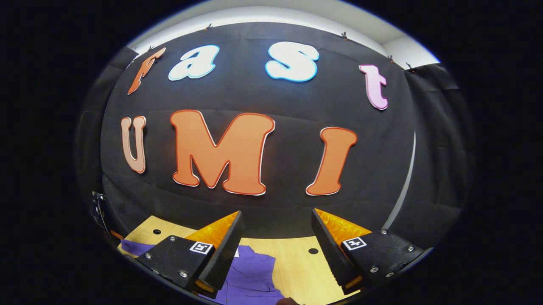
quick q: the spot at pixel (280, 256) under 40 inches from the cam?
yes

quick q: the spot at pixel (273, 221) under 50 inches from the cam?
yes

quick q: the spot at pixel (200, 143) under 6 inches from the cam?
no

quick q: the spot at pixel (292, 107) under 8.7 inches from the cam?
no

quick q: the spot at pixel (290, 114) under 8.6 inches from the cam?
no

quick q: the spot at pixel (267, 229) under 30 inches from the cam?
yes

